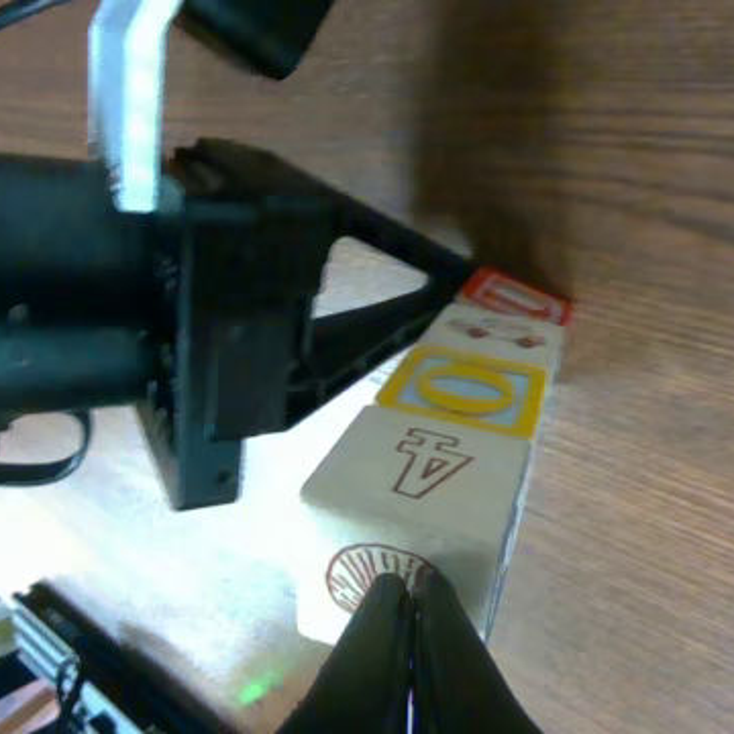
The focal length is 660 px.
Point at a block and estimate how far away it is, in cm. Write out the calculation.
Location: (465, 388)
Edges: (396, 372), (541, 405)
Size in pixels = √((541 − 396)² + (405 − 372)²) = 149 px
True size ≈ 3.1 cm
Distance = focal length × true size ÷ size in pixels = 660 × 3.1 ÷ 149 = 13.7 cm
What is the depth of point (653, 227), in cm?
17.6
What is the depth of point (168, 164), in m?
0.14
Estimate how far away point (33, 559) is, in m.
0.49
